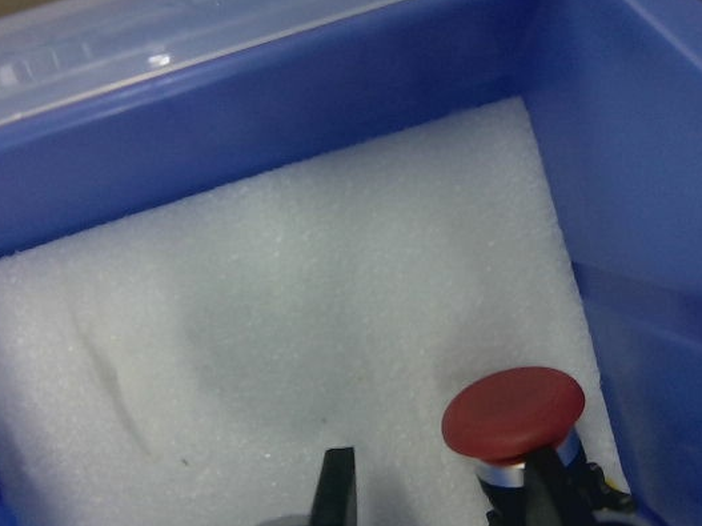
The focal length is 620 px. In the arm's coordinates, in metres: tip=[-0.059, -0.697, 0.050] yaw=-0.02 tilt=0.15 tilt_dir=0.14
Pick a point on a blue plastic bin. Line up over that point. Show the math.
Blue plastic bin: at (676, 135)
Spot straight below the gripper: (421, 448)
Error right in the picture ≈ 0.035 m
Error up in the picture ≈ 0.084 m
Picture right, in the arm's axes = (cos(yaw), sin(yaw)) = (cos(-0.02), sin(-0.02)) = (1.000, -0.020)
Picture up, in the arm's axes = (-sin(yaw), cos(yaw)) = (0.020, 1.000)
Move = error right * picture right + error up * picture up = 0.035 * (1.000, -0.020) + 0.084 * (0.020, 1.000) = (0.037, 0.083) m
Target = tip + move = (-0.059, -0.697) + (0.037, 0.083) = (-0.022, -0.614) m
Length of the move = sqrt(0.037^2 + 0.083^2) = 0.091 m
Lined up before moving (within 0.02 m)? 0.091 >= 0.02, so no
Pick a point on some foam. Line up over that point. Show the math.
Foam: at (169, 360)
Spot straight below the gripper: (421, 448)
Error right in the picture ≈ -0.072 m
Error up in the picture ≈ 0.031 m
Picture right, in the arm's axes = (cos(yaw), sin(yaw)) = (cos(-0.02), sin(-0.02)) = (1.000, -0.020)
Picture up, in the arm's axes = (-sin(yaw), cos(yaw)) = (0.020, 1.000)
Move = error right * picture right + error up * picture up = -0.072 * (1.000, -0.020) + 0.031 * (0.020, 1.000) = (-0.071, 0.032) m
Target = tip + move = (-0.059, -0.697) + (-0.071, 0.032) = (-0.130, -0.665) m
Length of the move = sqrt((-0.071)^2 + 0.032^2) = 0.078 m
Lined up before moving (within 0.02 m)? 0.078 >= 0.02, so no
